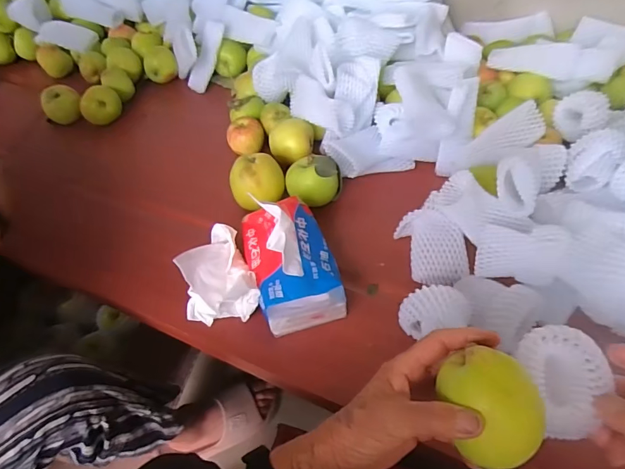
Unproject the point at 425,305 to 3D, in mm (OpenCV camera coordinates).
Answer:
(109, 70, 405)

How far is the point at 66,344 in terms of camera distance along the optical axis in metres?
0.809

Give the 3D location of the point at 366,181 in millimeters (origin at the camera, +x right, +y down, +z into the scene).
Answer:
(77, -73, 619)

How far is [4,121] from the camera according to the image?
89.2 cm

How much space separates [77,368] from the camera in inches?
16.35

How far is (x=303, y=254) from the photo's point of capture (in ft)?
1.517

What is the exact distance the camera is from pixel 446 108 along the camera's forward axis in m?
0.575

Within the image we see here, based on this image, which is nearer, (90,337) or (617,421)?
(617,421)

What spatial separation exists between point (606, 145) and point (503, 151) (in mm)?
112

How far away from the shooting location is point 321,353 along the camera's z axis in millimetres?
501

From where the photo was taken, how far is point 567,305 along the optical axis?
43.7cm

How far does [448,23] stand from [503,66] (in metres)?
0.219

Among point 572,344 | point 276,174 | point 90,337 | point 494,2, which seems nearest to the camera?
point 572,344

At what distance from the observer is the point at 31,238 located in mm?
498

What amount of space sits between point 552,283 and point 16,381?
0.536 metres

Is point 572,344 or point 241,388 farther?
point 241,388

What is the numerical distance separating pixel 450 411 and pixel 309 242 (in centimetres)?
26.5

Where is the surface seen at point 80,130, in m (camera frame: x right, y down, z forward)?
(-0.421, -0.183, 0.772)

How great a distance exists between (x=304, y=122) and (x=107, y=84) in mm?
387

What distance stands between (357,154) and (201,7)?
1.741 ft

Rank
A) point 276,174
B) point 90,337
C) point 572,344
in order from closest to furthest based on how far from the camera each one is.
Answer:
point 572,344, point 276,174, point 90,337

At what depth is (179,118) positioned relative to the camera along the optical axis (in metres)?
0.797

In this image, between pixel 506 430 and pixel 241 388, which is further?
pixel 241 388
